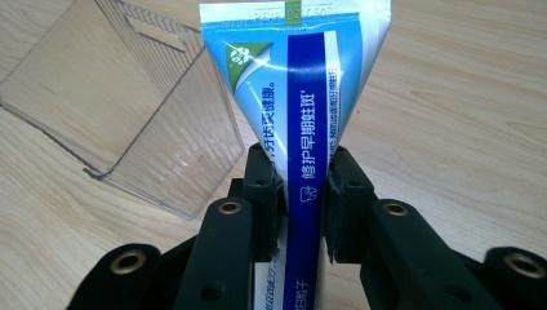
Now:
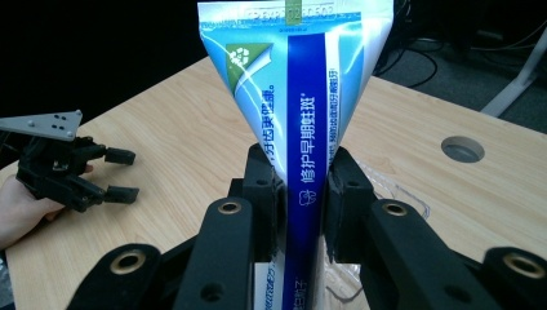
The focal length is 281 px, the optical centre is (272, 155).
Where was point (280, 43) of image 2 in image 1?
moved
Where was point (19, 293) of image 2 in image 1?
out of view
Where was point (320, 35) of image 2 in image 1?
moved
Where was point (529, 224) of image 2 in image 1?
[381, 62]
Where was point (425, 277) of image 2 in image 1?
on the gripper
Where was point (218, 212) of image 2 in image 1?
on the gripper
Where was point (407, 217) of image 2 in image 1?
on the gripper
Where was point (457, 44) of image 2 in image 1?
out of view
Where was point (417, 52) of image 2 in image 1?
out of view
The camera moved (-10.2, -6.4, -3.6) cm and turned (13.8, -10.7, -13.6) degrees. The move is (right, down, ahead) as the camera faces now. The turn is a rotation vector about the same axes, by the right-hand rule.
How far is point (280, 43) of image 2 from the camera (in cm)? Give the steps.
In image 1: it moved, so can't triangulate
Depth by eye: about 8.2 cm
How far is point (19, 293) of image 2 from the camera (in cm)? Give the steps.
In image 1: out of view, so can't triangulate
Depth by eye: about 32.5 cm
